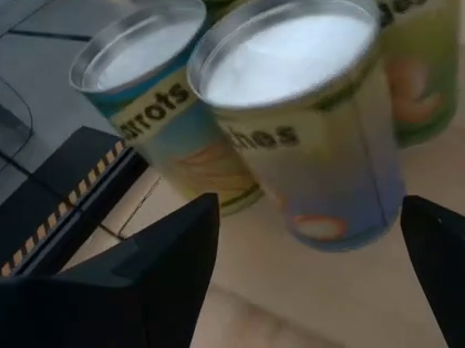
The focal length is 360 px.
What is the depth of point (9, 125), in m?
2.280
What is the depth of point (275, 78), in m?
0.106
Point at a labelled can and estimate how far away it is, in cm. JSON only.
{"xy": [126, 73], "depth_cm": 14.6}
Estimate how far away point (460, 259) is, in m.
0.078
